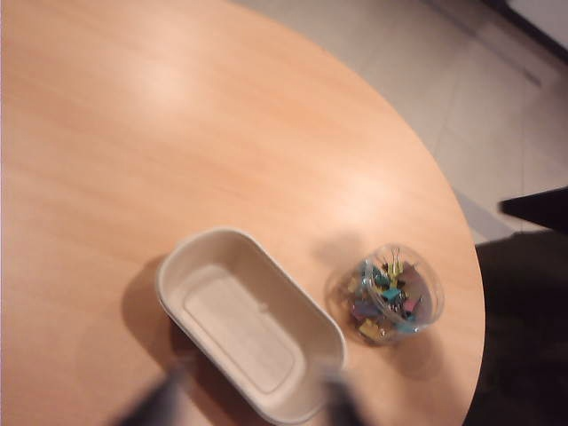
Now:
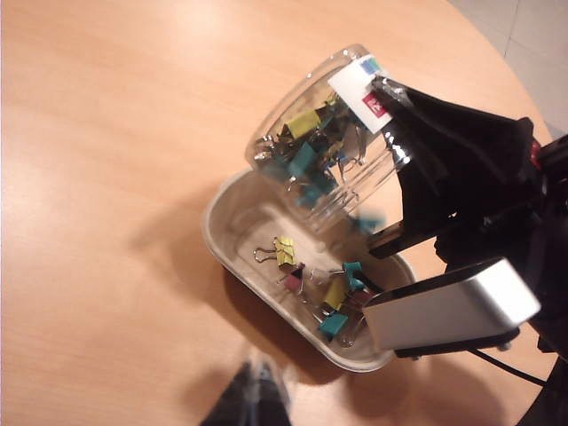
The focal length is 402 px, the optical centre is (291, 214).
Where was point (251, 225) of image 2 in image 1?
[200, 283]
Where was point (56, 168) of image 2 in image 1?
[18, 218]
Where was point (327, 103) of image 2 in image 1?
moved
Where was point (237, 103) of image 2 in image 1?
[197, 170]
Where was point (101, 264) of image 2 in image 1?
[51, 312]
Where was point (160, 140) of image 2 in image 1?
[121, 199]
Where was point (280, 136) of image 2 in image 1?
moved
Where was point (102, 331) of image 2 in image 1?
[45, 378]
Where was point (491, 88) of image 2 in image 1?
[418, 175]
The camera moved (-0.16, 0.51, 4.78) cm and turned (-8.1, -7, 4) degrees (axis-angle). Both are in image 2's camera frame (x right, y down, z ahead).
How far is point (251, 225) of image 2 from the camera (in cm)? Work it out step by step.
Match in image 1: (200, 283)
Lens distortion: small
Without the rotation = (200, 283) rotated by (8.1, 7, -4) degrees = (254, 229)
Disparity in y = 229 - 225 = 4 px, too small to triangulate
Depth by eye ≈ 37.5 cm
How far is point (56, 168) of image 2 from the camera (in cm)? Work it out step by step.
Match in image 1: (18, 218)
Lens distortion: small
Without the rotation = (18, 218) rotated by (8.1, 7, -4) degrees = (82, 179)
Disparity in x = 82 - 56 = 26 px
Pixels from centre = 82 - 291 = -209 px
Depth = (focal length × move right - pixels from centre × move ahead) / disparity = (402 × (-0.16) - (-209) × 4.78) / 26 = (-64.32 - (-999.02)) / 26 = 934.7 / 26 = 36.0 cm
